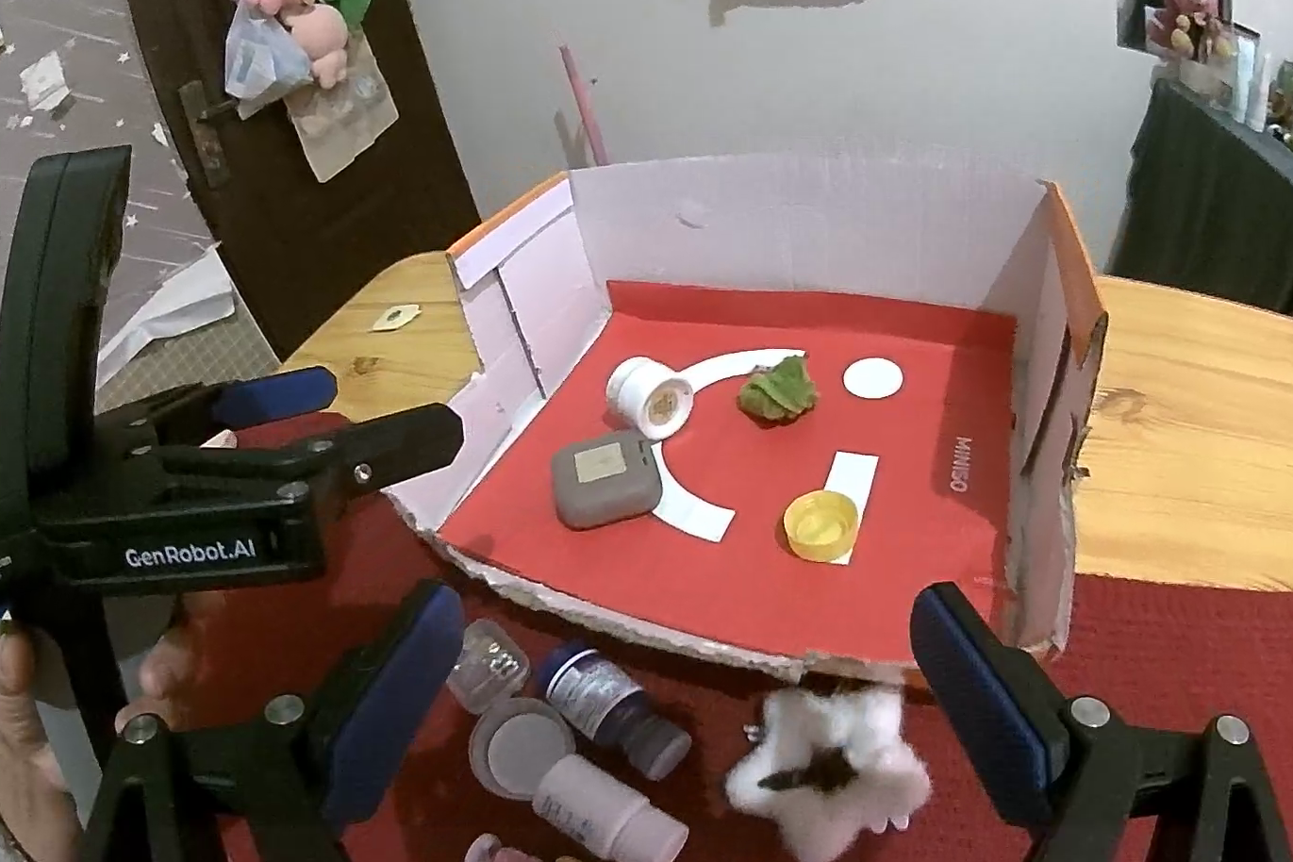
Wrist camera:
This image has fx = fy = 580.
> Judging by the image, how wide do you think the tape roll @ (648, 395) is? In cm, please. Roughly is fine. Answer in JSON.
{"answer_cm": 4}
> How far is the cardboard box @ (952, 267) from where the picture was taken? In cm, please. Roughly is fine. Answer in JSON.
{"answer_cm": 27}
